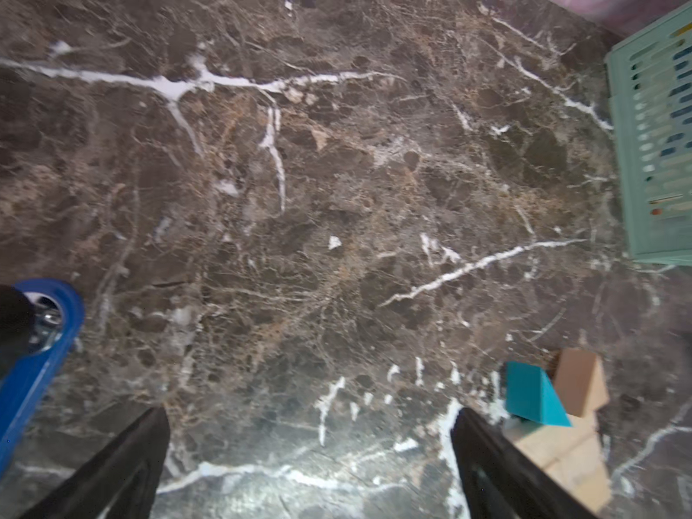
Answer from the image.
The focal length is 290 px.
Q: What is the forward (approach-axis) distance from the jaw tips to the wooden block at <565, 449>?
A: The wooden block at <565, 449>: 9.9 cm.
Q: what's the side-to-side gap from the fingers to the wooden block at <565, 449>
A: Maybe 23.1 cm right.
